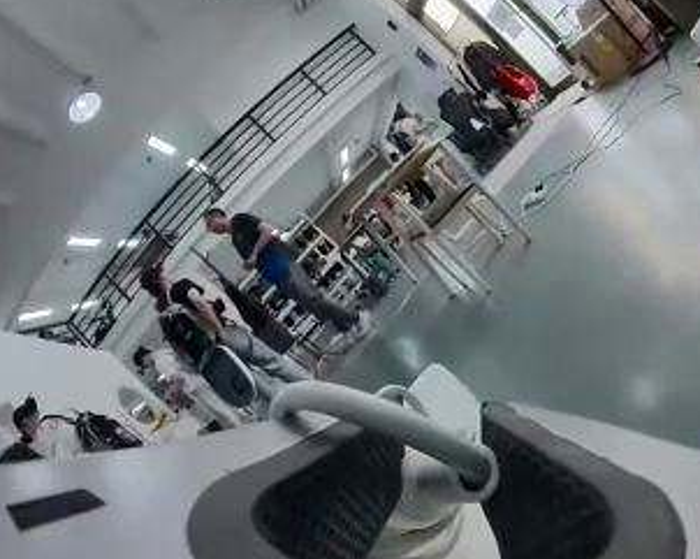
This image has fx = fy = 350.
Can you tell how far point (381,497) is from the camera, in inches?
It's 3.7 in away.

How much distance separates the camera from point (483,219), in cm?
I'd say 185.5 cm.

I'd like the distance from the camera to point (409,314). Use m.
2.478 m from the camera.

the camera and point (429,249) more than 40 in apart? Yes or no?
Yes.

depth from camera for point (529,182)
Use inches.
It's about 87.5 in away.

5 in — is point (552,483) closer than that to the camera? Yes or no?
Yes.

